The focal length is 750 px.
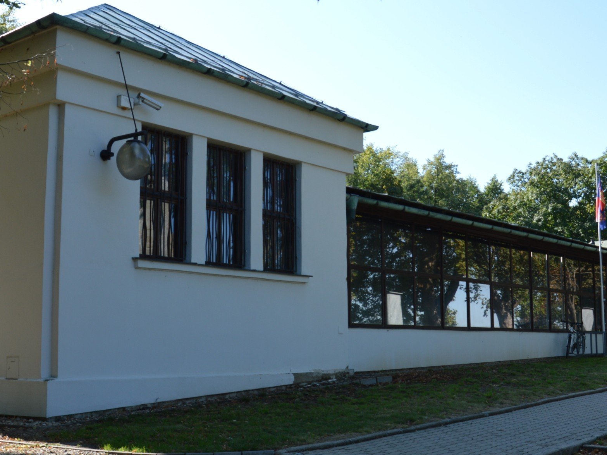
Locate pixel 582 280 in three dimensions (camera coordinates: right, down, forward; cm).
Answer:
(918, 176, 2390)

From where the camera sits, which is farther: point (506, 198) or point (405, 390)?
point (506, 198)

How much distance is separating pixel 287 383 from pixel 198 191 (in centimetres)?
346

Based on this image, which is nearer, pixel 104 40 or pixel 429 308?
pixel 104 40

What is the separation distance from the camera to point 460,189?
62.9m

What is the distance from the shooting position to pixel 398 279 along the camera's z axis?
15787mm

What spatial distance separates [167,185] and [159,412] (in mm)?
3353

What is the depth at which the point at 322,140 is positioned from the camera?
1354cm

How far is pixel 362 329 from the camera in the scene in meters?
14.4

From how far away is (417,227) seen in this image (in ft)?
54.3

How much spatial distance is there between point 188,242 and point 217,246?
616mm

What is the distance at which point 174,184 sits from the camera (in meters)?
11.4

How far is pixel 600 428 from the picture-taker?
8799mm

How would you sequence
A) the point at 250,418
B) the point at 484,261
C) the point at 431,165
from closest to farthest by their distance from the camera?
the point at 250,418 < the point at 484,261 < the point at 431,165

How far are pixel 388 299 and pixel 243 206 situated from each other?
14.9 ft

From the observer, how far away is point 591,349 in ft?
75.7

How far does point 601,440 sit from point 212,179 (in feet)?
22.6

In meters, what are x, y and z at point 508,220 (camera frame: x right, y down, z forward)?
(14.38, -0.47, 51.44)

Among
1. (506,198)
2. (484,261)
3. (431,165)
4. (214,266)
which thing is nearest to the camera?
(214,266)

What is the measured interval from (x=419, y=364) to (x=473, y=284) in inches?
132

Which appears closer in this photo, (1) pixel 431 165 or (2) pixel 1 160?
(2) pixel 1 160

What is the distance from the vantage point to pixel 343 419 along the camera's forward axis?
938 cm

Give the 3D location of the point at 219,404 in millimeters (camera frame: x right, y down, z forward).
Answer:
(-1175, 2522, 10705)
